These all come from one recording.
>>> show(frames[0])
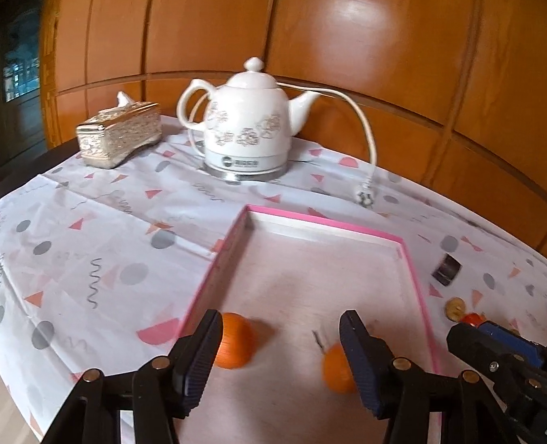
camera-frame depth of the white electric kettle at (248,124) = 33.8 cm
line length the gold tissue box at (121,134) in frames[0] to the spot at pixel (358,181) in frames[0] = 46.6 cm
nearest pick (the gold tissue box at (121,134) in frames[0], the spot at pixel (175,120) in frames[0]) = The gold tissue box at (121,134) in frames[0]
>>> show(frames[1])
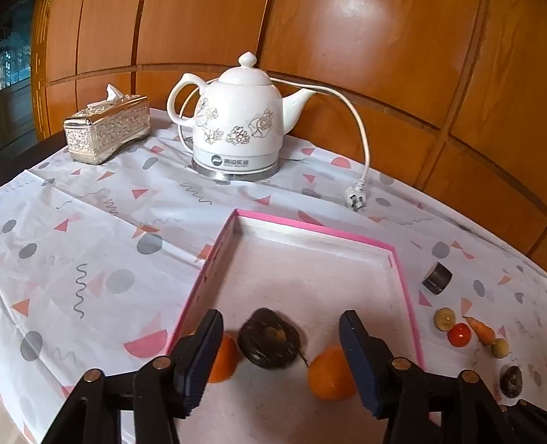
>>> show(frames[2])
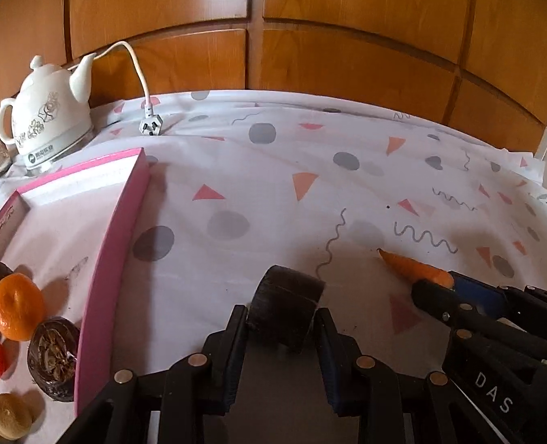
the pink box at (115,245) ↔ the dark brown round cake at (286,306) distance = 10.3 cm
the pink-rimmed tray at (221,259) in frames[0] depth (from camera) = 21.2 cm
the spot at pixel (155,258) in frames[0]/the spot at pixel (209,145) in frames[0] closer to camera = The spot at pixel (155,258) in frames[0]
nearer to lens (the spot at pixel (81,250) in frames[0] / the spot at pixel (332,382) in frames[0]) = The spot at pixel (332,382) in frames[0]
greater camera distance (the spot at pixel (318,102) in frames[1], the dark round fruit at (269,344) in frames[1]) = The spot at pixel (318,102) in frames[1]
